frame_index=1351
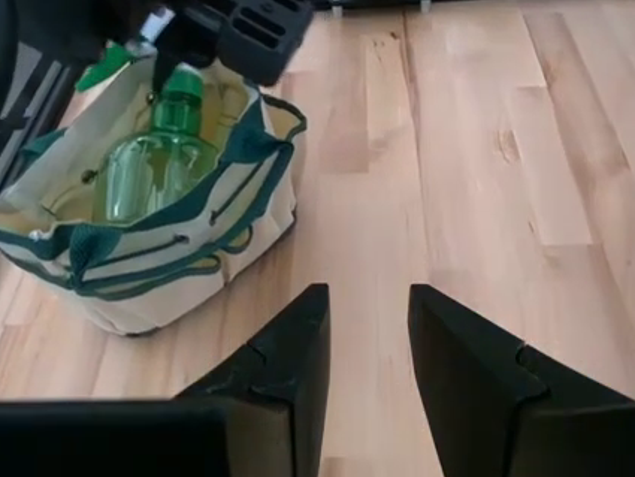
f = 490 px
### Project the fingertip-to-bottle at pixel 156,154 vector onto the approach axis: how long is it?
About 20.2 cm, forward only.

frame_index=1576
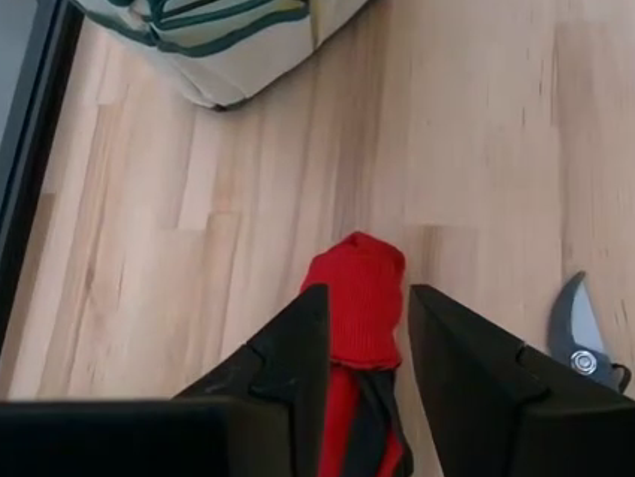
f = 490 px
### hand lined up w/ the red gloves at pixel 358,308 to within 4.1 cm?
No

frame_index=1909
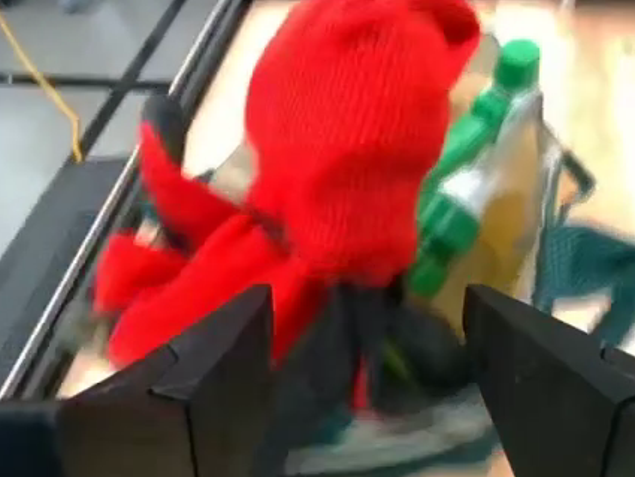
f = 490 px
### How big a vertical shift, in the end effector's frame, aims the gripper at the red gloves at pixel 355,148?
A correction of 3.5 cm up.

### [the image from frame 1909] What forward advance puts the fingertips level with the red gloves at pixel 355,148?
0.8 cm along the approach axis.

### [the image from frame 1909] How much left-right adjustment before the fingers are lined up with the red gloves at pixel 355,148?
Probably 0.4 cm to the left.

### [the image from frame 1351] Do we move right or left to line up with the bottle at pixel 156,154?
Left, that's it.

